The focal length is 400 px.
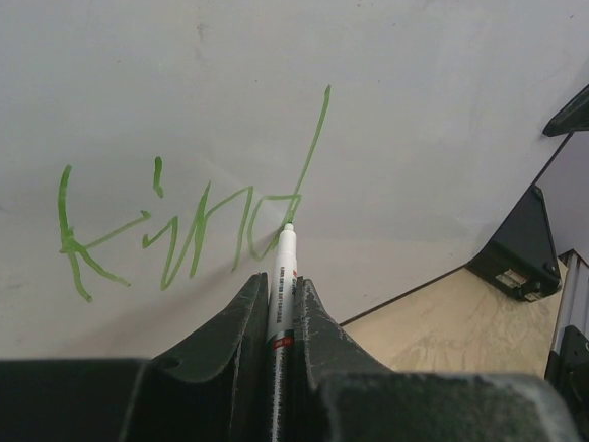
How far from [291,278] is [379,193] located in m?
0.101

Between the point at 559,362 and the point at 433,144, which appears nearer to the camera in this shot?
the point at 433,144

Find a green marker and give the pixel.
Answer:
(286,245)

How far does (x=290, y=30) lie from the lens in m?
0.116

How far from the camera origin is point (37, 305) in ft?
0.460

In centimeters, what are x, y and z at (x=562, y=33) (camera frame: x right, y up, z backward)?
(14.4, 10.1, -20.7)

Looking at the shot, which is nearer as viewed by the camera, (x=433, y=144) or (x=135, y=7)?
(x=135, y=7)

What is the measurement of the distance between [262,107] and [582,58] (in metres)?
0.231

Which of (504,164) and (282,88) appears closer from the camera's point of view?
(282,88)

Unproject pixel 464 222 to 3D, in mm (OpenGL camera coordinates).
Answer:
(146, -1, -335)

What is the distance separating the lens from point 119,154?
0.383 feet

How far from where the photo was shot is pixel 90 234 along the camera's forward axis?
0.431 feet

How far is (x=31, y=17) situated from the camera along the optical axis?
8.5cm

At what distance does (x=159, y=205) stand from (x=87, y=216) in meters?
0.023

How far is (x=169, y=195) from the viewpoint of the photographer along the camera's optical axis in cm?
13.7

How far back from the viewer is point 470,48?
0.169 metres

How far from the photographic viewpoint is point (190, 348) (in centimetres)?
7.6

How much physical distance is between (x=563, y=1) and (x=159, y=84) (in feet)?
0.647
